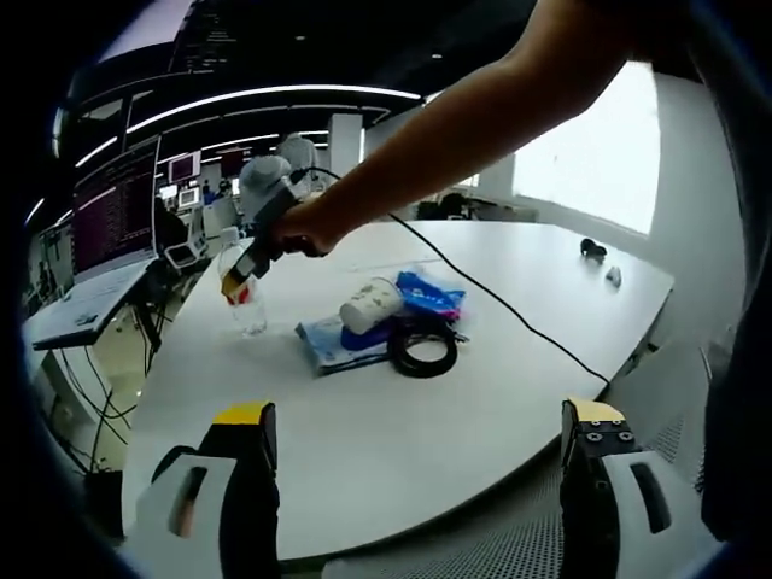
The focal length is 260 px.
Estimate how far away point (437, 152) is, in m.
0.201
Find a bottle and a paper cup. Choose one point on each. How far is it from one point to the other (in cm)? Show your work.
Bottle: pixel (247, 308), depth ≈ 35.0 cm
Paper cup: pixel (376, 302), depth ≈ 37.3 cm
Gap in the image plane ≈ 21.1 cm
Depth gap = 37.3 - 35.0 = 2.3 cm
Straight-line distance = √(gap in the image plane² + depth gap²) = √(21.1² + 2.3²) = 21.2 cm
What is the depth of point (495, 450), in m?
0.225
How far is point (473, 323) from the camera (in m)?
0.455
